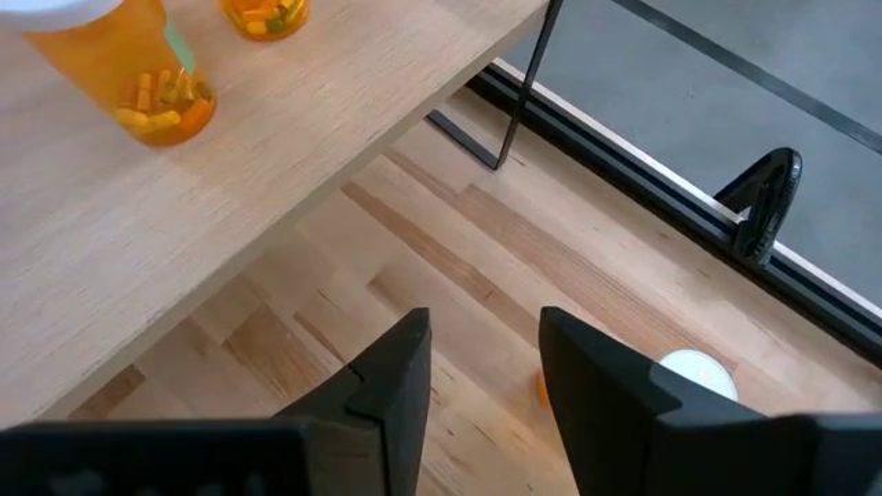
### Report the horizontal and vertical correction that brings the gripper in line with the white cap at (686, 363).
right by 0.116m; down by 0.086m

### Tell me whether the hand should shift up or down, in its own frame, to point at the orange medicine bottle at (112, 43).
up

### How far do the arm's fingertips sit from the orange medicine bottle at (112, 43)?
approximately 0.142m

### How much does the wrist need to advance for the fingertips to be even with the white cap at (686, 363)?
approximately 0.107m

